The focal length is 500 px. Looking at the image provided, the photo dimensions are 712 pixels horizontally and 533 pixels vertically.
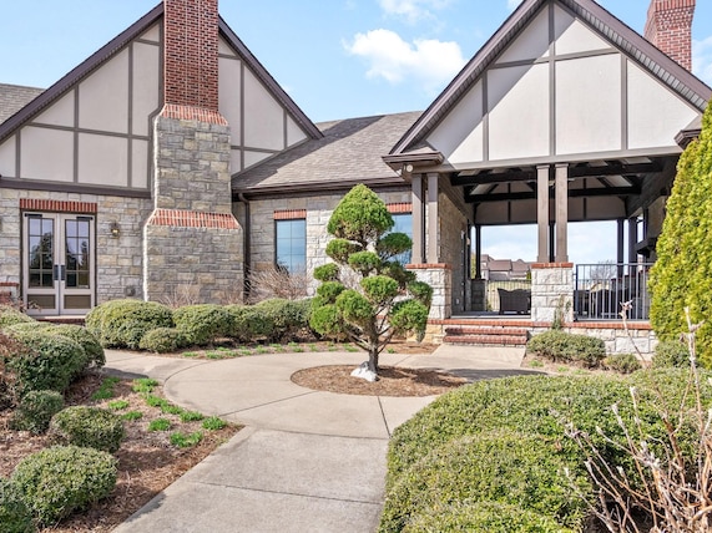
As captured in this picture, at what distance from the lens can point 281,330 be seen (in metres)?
10.3

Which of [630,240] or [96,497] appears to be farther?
[630,240]

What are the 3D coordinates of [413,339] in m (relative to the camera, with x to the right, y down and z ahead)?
(1.24, 1.58, 10.92)

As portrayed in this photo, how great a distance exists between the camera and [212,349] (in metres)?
9.33

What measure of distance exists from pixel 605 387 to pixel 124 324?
316 inches

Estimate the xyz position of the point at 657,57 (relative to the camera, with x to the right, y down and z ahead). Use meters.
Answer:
(5.67, -3.93, 9.64)

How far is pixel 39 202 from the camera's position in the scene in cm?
1212

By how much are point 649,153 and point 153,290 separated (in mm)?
11305

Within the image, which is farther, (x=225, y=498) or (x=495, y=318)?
(x=495, y=318)

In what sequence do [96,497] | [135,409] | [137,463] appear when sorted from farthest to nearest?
[135,409]
[137,463]
[96,497]

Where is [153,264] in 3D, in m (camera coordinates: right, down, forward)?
(-4.99, -0.05, 12.22)

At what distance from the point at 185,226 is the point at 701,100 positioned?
11.4m

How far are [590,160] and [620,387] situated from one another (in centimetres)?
808

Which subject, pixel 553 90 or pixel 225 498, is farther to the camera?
pixel 553 90

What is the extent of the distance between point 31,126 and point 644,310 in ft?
47.5

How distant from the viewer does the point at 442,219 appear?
12470mm

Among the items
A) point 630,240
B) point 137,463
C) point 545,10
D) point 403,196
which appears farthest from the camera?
point 630,240

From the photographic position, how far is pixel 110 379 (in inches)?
248

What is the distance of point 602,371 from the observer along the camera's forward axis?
8298 millimetres

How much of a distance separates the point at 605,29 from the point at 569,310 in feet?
18.5

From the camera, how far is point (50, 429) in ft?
12.9

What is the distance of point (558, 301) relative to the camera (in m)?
10.2

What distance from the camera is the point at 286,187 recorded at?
1339 centimetres
